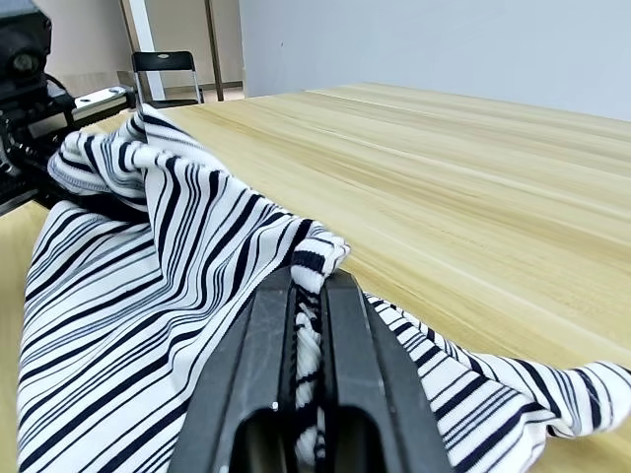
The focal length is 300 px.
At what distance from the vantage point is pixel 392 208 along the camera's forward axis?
0.301 meters

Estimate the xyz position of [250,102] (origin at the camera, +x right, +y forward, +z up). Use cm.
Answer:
(-15.2, 72.5, 36.5)

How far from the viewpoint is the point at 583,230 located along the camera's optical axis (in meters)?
0.270

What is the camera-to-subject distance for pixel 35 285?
0.590 feet

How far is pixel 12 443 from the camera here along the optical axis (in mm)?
121

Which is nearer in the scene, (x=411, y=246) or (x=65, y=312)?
(x=65, y=312)

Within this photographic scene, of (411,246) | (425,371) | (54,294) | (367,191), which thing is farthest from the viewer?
(367,191)

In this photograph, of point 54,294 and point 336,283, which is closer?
point 336,283

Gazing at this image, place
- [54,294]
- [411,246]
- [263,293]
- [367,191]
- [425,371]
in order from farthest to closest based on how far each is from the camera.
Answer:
[367,191]
[411,246]
[54,294]
[425,371]
[263,293]

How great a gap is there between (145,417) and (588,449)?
183 millimetres

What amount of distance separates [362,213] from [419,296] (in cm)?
11.6

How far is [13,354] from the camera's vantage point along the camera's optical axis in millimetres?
154

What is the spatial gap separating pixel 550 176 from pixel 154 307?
452 millimetres

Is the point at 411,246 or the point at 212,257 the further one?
the point at 411,246

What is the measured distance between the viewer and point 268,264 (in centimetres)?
11.7

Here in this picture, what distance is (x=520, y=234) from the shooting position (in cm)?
26.4

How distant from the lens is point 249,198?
141mm

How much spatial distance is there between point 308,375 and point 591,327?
0.666 feet

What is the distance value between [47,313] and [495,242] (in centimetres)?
31.2

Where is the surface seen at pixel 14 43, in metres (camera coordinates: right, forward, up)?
(-0.201, 0.192, 0.141)

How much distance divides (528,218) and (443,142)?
0.808ft

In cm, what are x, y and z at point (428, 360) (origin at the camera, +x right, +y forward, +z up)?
(4.9, 12.8, -4.5)

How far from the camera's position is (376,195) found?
0.326 metres
